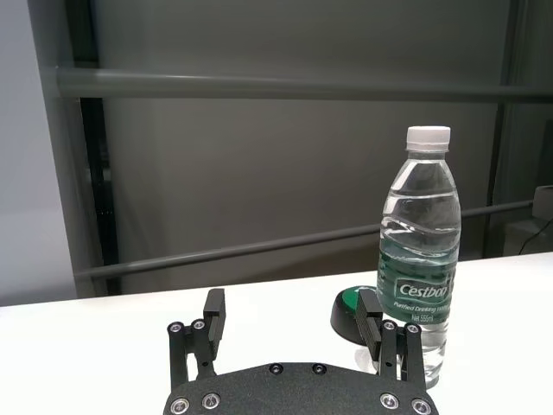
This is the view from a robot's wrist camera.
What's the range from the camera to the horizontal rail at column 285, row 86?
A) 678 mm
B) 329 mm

A) 678 mm

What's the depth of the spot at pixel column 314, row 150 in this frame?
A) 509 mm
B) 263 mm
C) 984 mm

C) 984 mm

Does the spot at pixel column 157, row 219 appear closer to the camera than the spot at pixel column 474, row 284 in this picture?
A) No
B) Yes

A) No

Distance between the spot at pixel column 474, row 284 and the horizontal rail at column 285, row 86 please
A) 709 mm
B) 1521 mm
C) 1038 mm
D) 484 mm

D) 484 mm

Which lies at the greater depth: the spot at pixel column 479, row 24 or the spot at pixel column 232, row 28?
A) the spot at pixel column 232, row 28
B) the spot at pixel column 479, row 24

B) the spot at pixel column 479, row 24

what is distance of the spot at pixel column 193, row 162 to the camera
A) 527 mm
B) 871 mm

B) 871 mm

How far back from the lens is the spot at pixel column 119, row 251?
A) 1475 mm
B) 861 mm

B) 861 mm

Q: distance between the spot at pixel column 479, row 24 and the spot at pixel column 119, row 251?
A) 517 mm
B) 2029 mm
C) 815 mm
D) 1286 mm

D) 1286 mm

